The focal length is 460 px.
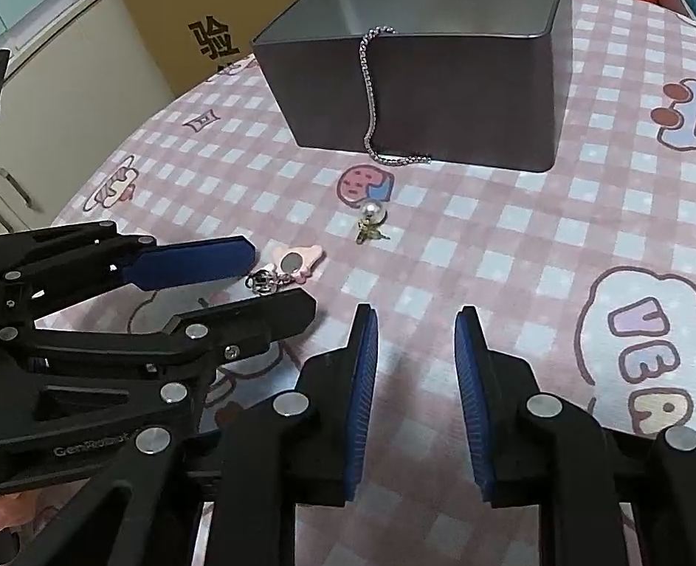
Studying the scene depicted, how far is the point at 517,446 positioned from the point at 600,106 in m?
0.191

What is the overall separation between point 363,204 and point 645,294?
0.126 meters

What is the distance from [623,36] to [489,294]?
20.2cm

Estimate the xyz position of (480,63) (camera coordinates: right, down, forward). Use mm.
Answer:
(48, -81, 150)

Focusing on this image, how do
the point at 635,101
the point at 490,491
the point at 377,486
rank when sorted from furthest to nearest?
1. the point at 635,101
2. the point at 377,486
3. the point at 490,491

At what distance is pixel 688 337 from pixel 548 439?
0.310 ft

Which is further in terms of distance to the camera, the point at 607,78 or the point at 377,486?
the point at 607,78

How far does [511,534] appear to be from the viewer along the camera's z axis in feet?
0.376

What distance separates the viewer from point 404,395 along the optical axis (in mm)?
151

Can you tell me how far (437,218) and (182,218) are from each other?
0.464 ft

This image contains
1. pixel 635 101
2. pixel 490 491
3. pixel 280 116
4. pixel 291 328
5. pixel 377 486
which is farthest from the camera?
pixel 280 116

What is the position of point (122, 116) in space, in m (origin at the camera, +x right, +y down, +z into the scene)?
(-0.533, -0.355, 0.916)

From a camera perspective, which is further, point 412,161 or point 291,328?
point 412,161

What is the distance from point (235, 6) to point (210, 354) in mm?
829

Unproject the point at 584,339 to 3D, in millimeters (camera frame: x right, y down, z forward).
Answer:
(78, 22, 139)

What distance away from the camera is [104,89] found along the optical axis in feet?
2.788

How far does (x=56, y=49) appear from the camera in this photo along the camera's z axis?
712mm

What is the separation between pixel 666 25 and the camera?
0.692 ft

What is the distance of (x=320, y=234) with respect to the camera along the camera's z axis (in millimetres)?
203

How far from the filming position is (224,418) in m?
0.167

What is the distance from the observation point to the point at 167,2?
76.7 cm

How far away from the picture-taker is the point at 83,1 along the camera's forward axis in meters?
0.736

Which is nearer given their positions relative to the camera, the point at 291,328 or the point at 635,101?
the point at 291,328
